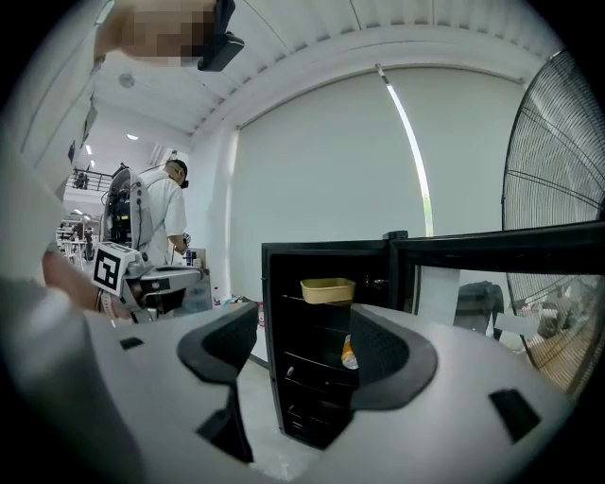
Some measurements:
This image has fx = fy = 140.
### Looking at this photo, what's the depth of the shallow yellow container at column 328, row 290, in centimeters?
The shallow yellow container at column 328, row 290 sits about 37.7 cm away.

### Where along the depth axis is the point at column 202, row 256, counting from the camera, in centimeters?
The depth is 131.8 cm.

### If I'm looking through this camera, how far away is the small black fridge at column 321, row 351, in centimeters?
It's roughly 55.5 cm from the lens.

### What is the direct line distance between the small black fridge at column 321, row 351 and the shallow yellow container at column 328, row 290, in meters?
It comes to 0.418 m.

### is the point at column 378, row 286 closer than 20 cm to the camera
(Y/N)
N.

